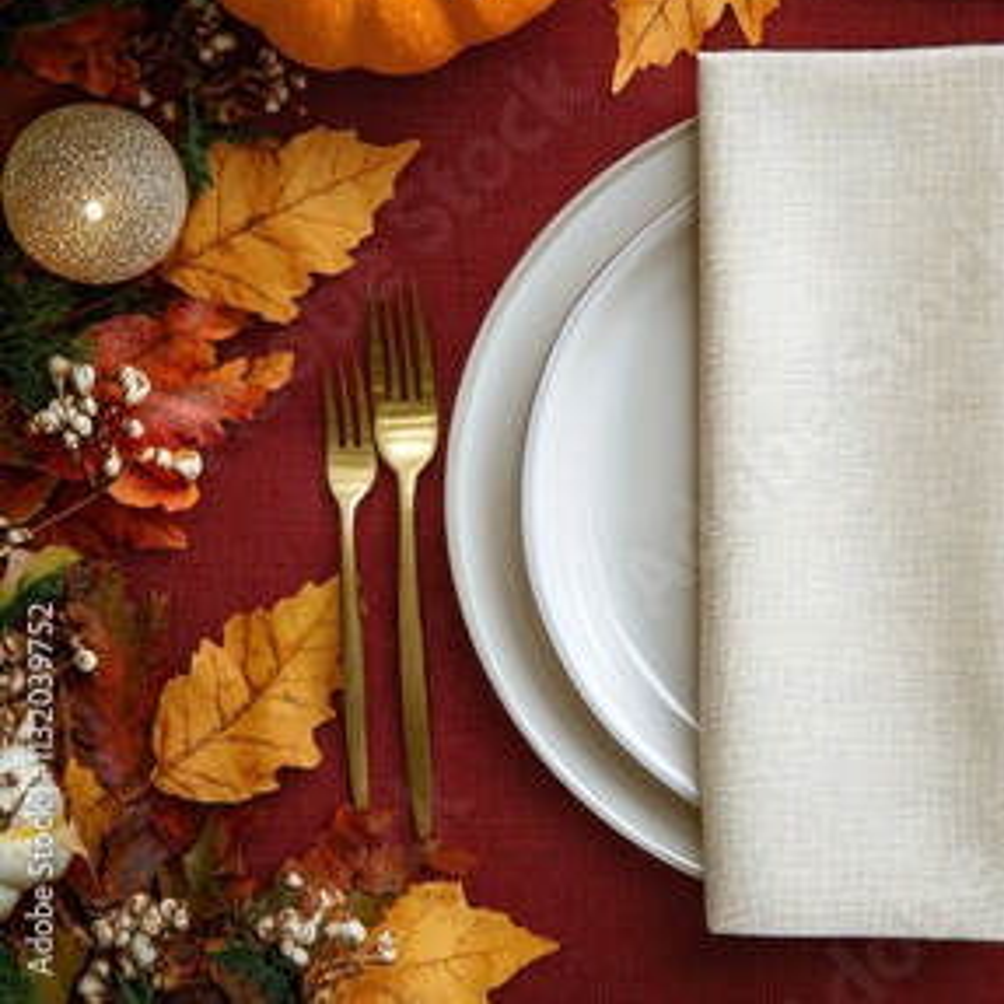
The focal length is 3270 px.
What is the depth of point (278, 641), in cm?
107.2
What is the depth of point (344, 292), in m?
1.081
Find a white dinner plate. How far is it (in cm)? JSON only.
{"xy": [648, 201], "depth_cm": 105.7}
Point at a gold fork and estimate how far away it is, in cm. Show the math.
Location: (407, 463)
Endpoints: (400, 295), (421, 834)
Span in the image = √((421 - 400)² + (834 - 295)²) = 539 px
True span ≈ 17.6 cm
Depth = focal length × true span / span in the image = 3270 × 17.6 / 539 = 106.8 cm
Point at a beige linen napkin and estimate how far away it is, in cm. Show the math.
Location: (883, 495)
Endpoints: (869, 54), (890, 935)
Span in the image = √((890 - 869)² + (935 - 54)²) = 881 px
True span ≈ 27.9 cm
Depth = focal length × true span / span in the image = 3270 × 27.9 / 881 = 103.6 cm
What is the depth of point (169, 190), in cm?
105.9
